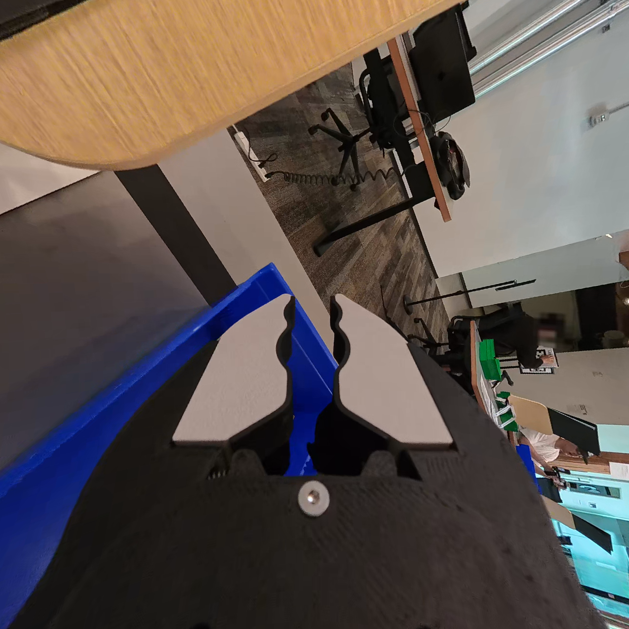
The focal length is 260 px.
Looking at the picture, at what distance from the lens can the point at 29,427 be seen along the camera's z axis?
6.82 inches

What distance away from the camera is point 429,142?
121.4 centimetres

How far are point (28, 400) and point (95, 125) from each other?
195mm

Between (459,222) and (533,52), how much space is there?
69.95 inches

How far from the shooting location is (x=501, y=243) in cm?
383.0

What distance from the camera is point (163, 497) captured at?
0.052m

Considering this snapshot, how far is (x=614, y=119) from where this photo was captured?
9.177 feet

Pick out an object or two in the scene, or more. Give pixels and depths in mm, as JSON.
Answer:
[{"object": "office chair", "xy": [352, 140], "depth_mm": 2170}, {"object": "grey table", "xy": [68, 272], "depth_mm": 204}, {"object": "wooden board", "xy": [170, 68], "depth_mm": 78}]

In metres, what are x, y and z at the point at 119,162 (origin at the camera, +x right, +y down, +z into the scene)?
(-0.062, -0.048, 0.083)

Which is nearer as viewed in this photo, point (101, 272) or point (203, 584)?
point (203, 584)

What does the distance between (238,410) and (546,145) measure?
455.3cm

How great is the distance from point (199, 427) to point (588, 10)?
4583 millimetres

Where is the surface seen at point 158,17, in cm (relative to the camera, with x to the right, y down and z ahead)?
(-4.4, -8.4, 7.4)

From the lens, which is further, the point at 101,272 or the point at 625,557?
the point at 625,557

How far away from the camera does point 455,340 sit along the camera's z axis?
2.685 metres

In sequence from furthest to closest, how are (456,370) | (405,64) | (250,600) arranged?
(456,370) → (405,64) → (250,600)

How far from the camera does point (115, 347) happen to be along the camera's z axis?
0.219m

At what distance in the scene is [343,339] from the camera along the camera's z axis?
97 mm
